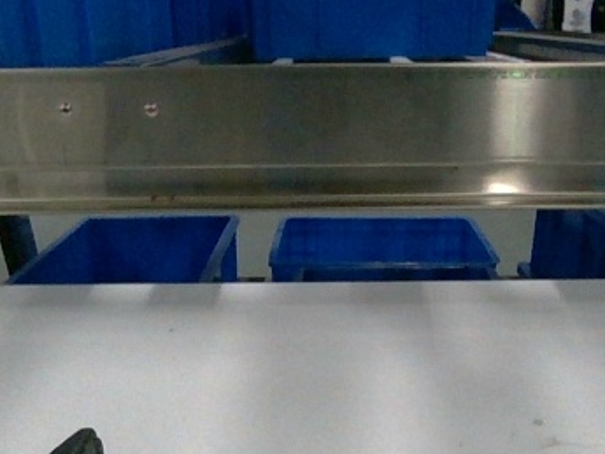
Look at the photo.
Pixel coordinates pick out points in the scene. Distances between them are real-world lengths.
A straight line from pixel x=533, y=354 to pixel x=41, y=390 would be 0.329 metres long.
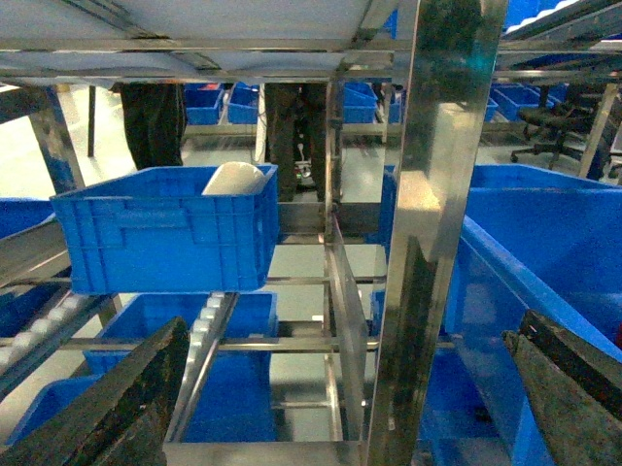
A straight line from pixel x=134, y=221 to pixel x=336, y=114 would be 0.524 metres long.
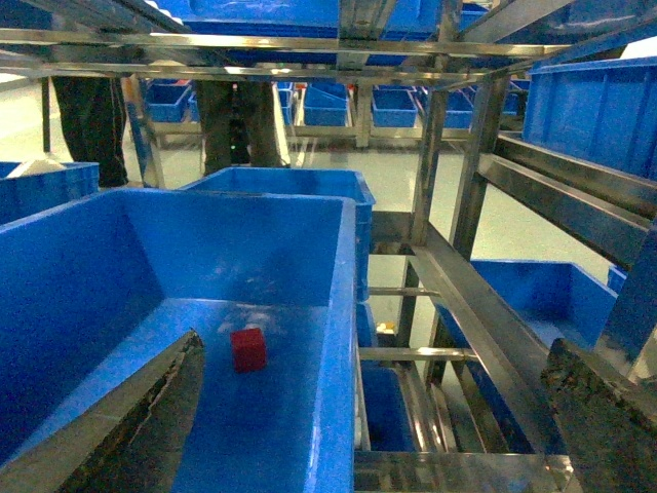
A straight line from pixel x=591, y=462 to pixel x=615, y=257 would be 0.456 metres long.
